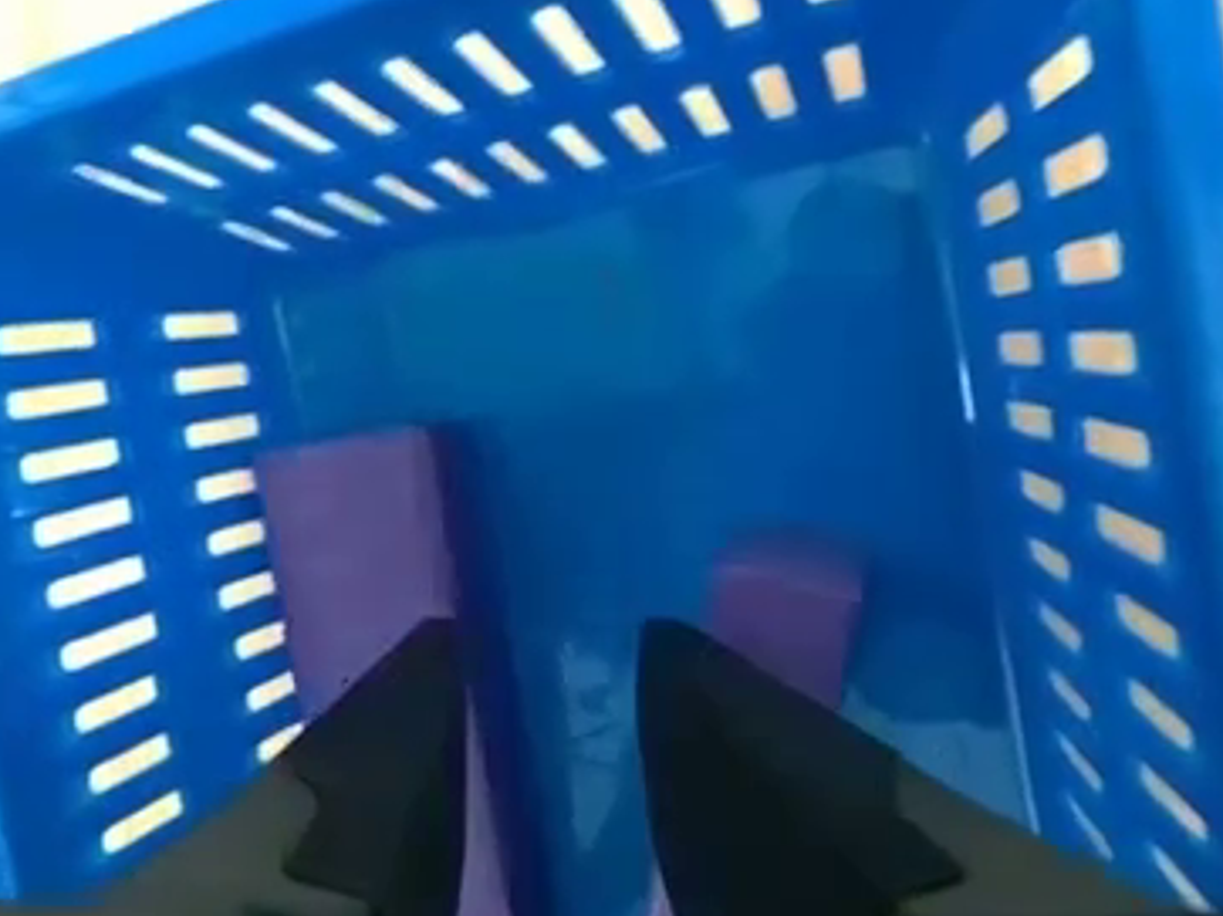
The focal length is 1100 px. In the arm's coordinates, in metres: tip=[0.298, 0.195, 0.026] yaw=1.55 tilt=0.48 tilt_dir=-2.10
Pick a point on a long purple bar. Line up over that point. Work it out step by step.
Long purple bar: at (356, 603)
Where the gripper would land: (635, 591)
Offset right in the picture: about -0.030 m
Offset up in the picture: about -0.001 m
Picture right, in the arm's axes = (cos(yaw), sin(yaw)) = (cos(1.55), sin(1.55)) = (0.021, 1.000)
Picture up, in the arm's axes = (-sin(yaw), cos(yaw)) = (-1.000, 0.021)
Move = offset right * picture right + offset up * picture up = -0.030 * (0.021, 1.000) + (-0.001) * (-1.000, 0.021) = (0.000, -0.030) m
Goal = tip + move = (0.298, 0.195) + (0.000, -0.030) = (0.298, 0.165) m
Distance to move = sqrt(0.000^2 + (-0.030)^2) = 0.030 m
Already lined up (within 0.02 m)? 0.030 >= 0.02, so no
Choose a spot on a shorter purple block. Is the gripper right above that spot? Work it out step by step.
Shorter purple block: at (782, 616)
Where the gripper would land: (635, 591)
Offset right in the picture: about 0.021 m
Offset up in the picture: about 0.004 m
Picture right, in the arm's axes = (cos(yaw), sin(yaw)) = (cos(1.55), sin(1.55)) = (0.021, 1.000)
Picture up, in the arm's axes = (-sin(yaw), cos(yaw)) = (-1.000, 0.021)
Move = offset right * picture right + offset up * picture up = 0.021 * (0.021, 1.000) + 0.004 * (-1.000, 0.021) = (-0.004, 0.021) m
Goal = tip + move = (0.298, 0.195) + (-0.004, 0.021) = (0.294, 0.216) m
Distance to move = sqrt((-0.004)^2 + 0.021^2) = 0.021 m
Lined up (within 0.02 m)? 0.021 >= 0.02, so no
